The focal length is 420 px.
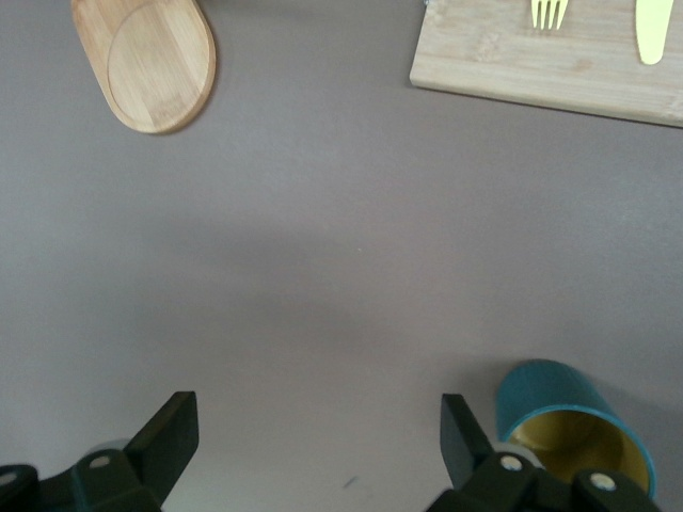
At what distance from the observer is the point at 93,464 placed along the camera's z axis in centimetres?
10.4

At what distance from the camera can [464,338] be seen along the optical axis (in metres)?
0.345

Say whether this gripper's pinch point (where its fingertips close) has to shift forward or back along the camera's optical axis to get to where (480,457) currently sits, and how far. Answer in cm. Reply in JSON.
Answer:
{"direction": "back", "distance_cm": 5.2}

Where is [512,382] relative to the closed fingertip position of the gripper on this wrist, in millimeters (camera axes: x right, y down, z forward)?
(138, 31, 150)

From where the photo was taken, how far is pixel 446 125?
1.108ft

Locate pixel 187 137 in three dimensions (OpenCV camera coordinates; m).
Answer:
(-0.159, -0.125, 0.416)

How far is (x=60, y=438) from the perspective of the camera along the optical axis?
1.649ft

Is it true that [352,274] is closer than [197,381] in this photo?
Yes

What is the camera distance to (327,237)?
1.236 ft

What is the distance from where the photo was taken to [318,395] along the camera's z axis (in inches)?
15.37

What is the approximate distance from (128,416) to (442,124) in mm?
453

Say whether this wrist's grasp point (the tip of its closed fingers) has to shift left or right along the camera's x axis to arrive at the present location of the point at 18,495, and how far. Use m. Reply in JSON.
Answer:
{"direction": "left", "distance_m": 0.064}

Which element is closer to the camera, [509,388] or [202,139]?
[509,388]

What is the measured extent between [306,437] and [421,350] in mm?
144

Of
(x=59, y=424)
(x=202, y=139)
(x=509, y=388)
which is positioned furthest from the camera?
(x=59, y=424)

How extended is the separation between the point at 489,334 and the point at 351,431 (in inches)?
6.11

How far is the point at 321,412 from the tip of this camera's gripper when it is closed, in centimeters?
24.1

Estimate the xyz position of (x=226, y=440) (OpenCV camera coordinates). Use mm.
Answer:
(-122, 186, 426)

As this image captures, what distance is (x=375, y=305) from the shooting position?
1.205 ft

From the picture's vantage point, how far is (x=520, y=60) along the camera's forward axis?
0.303 meters

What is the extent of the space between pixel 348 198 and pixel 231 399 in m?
0.236

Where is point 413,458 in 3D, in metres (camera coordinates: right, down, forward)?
(0.061, 0.176, 0.366)

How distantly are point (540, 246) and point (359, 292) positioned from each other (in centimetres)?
15.4

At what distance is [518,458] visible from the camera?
0.107 meters

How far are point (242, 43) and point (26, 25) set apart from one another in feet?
0.946

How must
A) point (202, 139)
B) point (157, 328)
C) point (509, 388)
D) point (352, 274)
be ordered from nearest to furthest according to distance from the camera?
point (509, 388)
point (352, 274)
point (202, 139)
point (157, 328)
